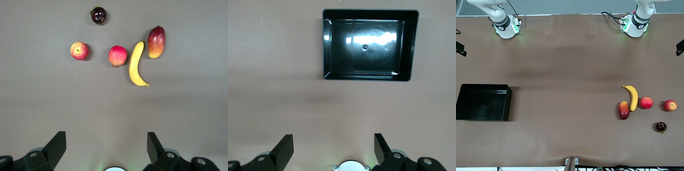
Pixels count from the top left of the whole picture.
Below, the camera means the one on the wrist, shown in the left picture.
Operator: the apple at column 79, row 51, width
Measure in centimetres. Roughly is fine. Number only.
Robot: 7
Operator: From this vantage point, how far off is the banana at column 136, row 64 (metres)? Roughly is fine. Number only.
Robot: 0.57
